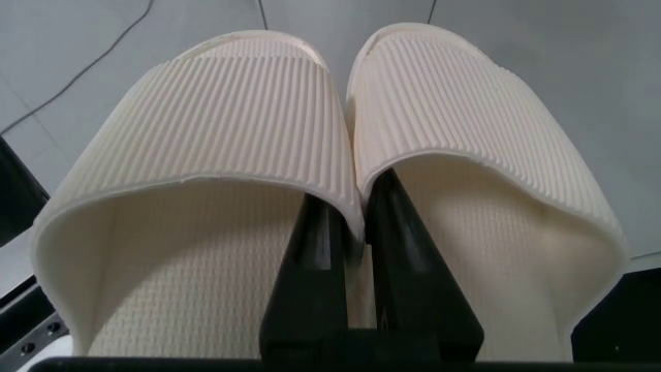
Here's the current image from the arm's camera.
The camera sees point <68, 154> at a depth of 790 mm.
